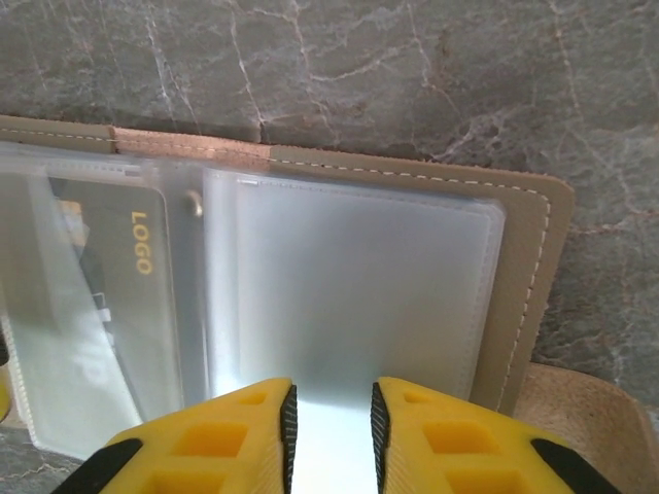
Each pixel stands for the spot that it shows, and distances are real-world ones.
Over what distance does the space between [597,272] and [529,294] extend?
0.014 metres

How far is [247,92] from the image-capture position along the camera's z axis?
89mm

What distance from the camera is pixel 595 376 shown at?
3.31 inches

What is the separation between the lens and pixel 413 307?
0.279 feet

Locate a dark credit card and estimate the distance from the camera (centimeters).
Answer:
(104,279), 10.1 centimeters

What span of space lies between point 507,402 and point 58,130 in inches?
5.13

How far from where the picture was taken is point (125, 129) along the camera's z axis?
101mm

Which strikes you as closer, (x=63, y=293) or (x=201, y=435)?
(x=201, y=435)

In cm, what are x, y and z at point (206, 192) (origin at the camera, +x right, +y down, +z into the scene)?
(-2.9, -1.1, 9.1)

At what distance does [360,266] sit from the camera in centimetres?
8.5

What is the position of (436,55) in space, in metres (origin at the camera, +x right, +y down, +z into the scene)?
(0.019, -0.036, 0.076)

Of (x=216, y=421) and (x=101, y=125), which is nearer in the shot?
(x=216, y=421)

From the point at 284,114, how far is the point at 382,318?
0.162ft

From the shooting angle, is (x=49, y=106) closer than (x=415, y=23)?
No

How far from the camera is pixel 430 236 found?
0.080m

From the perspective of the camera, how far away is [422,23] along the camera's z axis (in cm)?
7.5

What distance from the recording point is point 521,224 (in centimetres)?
7.7

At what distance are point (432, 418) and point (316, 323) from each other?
1.29 inches
